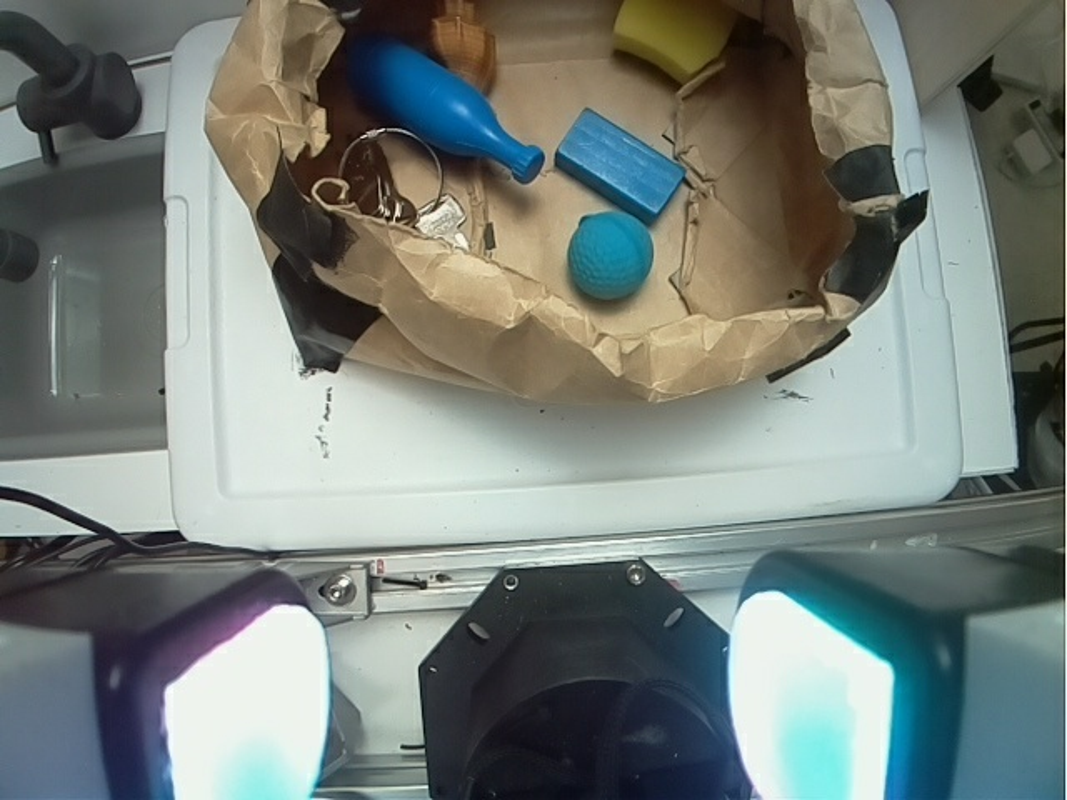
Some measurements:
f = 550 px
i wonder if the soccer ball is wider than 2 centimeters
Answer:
Can't see any soccer ball.
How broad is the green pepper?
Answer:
Not in this picture.
width of the ball?
Answer:
3.9 centimeters.
